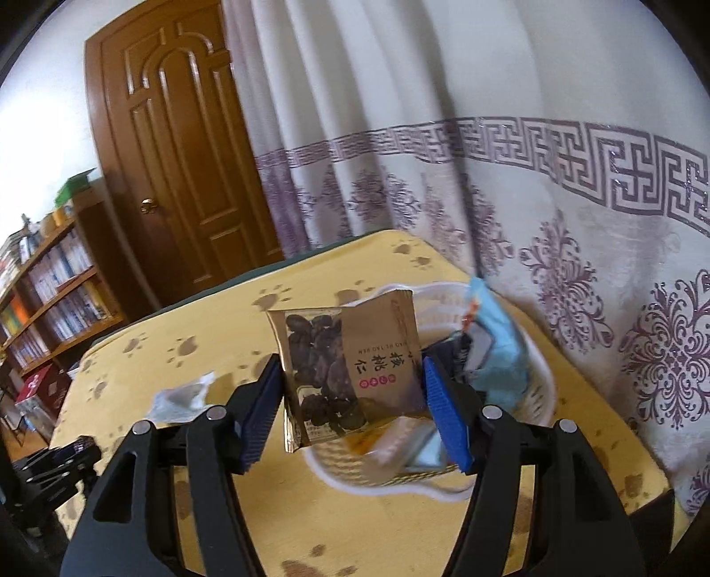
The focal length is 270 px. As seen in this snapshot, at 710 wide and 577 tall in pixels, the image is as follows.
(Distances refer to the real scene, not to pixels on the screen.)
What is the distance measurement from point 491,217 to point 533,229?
63mm

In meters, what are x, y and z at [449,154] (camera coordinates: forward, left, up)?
(0.265, -0.107, 0.153)

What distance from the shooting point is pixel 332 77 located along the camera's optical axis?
0.42m

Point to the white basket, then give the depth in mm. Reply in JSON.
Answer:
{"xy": [546, 389], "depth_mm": 135}

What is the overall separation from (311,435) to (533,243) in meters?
0.26

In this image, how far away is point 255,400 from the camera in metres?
0.08

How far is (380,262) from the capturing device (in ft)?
1.44

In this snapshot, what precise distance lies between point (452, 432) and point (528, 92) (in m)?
0.25

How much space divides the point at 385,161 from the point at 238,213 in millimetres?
910

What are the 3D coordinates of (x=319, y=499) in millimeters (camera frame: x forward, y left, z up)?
(169, 27, -166)

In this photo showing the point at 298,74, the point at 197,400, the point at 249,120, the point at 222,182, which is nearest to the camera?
the point at 197,400

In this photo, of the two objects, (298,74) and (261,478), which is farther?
(298,74)

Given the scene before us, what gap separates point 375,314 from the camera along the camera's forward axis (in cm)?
11.6

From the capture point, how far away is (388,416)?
104 mm

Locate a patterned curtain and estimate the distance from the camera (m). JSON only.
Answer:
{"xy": [577, 199], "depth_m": 0.128}

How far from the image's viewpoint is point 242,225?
1.18 m

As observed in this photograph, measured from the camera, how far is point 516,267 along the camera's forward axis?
269mm

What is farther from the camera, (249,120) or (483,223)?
(249,120)

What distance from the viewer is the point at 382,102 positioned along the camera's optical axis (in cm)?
36.9
